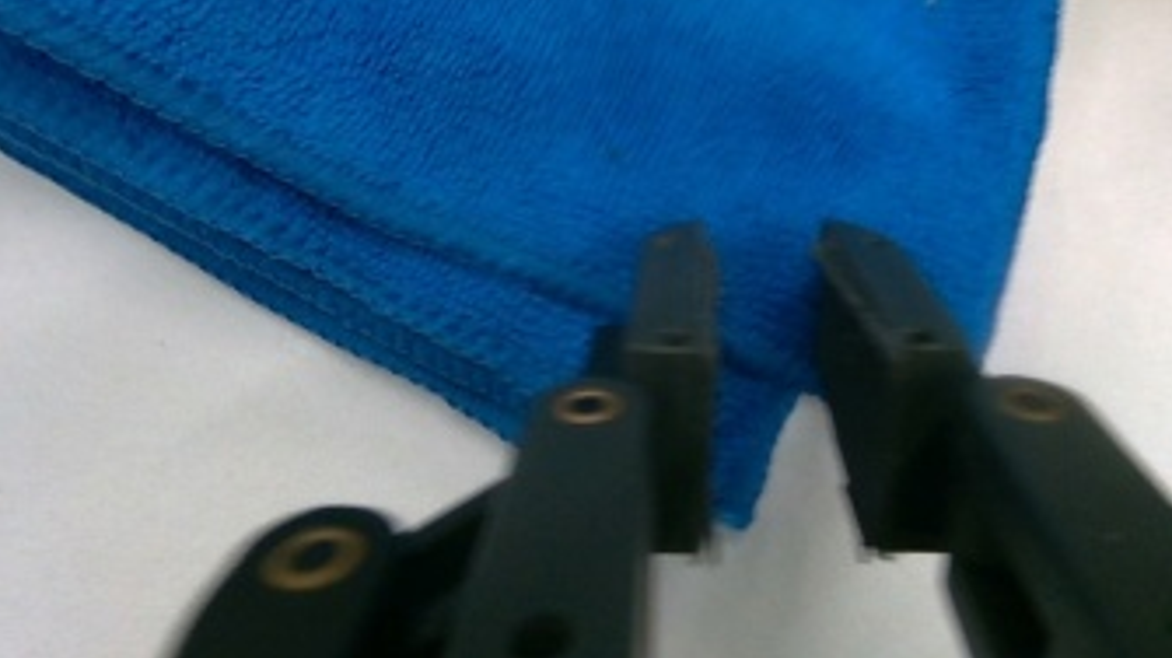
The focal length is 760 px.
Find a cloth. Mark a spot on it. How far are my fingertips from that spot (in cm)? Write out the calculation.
Where the fingertips would meet: pixel (747, 292), depth: about 11.4 cm
Cloth: pixel (554, 50), depth: about 10.6 cm
Ahead = object depth - fingertip depth = 10.6 - 11.4 = -0.8 cm
Right of the fingertips: about -2.8 cm
Down from the fingertips: about -3.4 cm
Total distance = sqrt(ahead^2 + right^2 + down^2) = sqrt((-0.8)^2 + (-2.8)^2 + (-3.4)^2) = 4.5 cm
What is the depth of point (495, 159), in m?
0.099
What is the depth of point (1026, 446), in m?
0.061
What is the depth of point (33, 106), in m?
0.092
